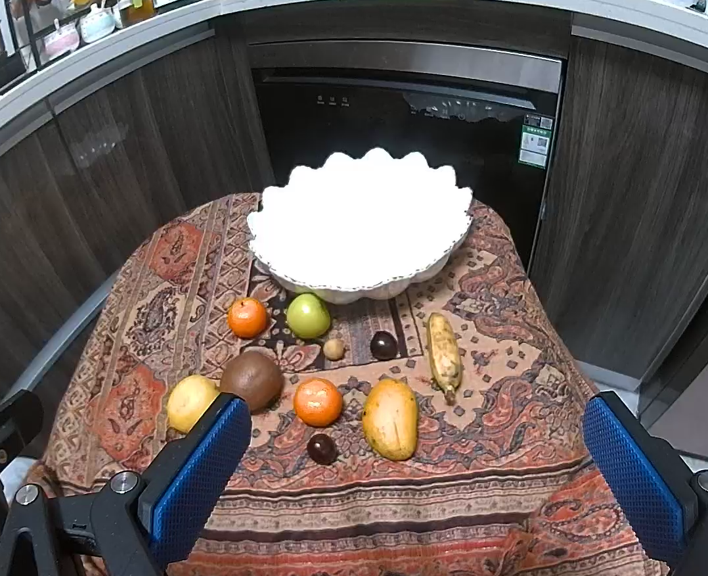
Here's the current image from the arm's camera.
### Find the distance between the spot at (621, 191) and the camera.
19.7 inches

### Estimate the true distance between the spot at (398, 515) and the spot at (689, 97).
23.2 inches

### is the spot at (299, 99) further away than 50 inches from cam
No

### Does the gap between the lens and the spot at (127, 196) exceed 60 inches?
No

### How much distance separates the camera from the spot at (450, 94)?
21.9 inches

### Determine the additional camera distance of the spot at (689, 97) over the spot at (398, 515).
2.2 inches

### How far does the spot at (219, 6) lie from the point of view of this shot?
24.1 inches

